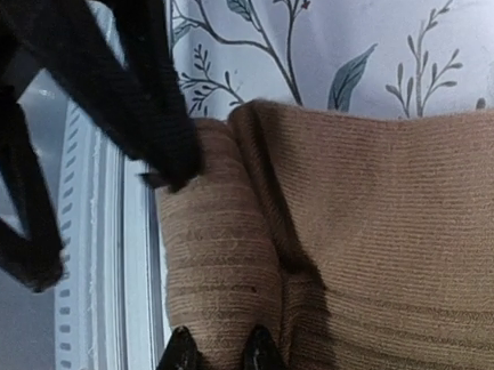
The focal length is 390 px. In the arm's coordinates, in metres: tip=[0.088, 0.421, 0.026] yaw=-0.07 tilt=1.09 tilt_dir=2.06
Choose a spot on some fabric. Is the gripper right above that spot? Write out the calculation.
Fabric: at (404, 252)
Spot straight below the gripper: (222, 341)
Offset right in the image ≈ 0.045 m
Offset up in the image ≈ 0.018 m
Image right, in the arm's axes = (cos(yaw), sin(yaw)) = (cos(-0.07), sin(-0.07)) = (0.998, -0.070)
Image up, in the arm's axes = (-sin(yaw), cos(yaw)) = (0.070, 0.998)
Move = offset right × image right + offset up × image up = 0.045 × (0.998, -0.070) + 0.018 × (0.070, 0.998) = (0.046, 0.015) m
New position = tip + move = (0.088, 0.421) + (0.046, 0.015) = (0.134, 0.436) m
Distance to move = √(0.046² + 0.015²) = 0.048 m
Lined up (within 0.02 m)? 0.048 ≥ 0.02, so no
